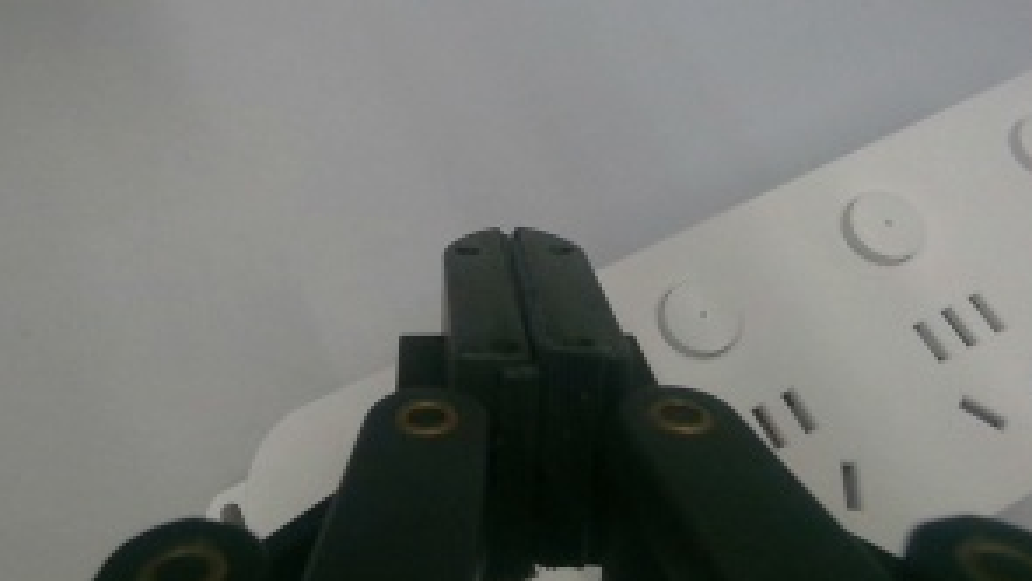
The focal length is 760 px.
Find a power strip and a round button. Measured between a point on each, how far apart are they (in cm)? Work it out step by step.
Power strip: at (914, 306), depth ≈ 13.8 cm
Round button: at (883, 218), depth ≈ 14.4 cm
Difference across the image ≈ 1.6 cm
Depth difference = 14.4 - 13.8 = 0.6 cm
Distance = sqrt(difference across the image^2 + depth difference^2) = sqrt(1.6^2 + 0.6^2) = 1.7 cm
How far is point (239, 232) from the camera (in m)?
0.182
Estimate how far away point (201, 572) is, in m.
0.057
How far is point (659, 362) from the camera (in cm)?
13.5
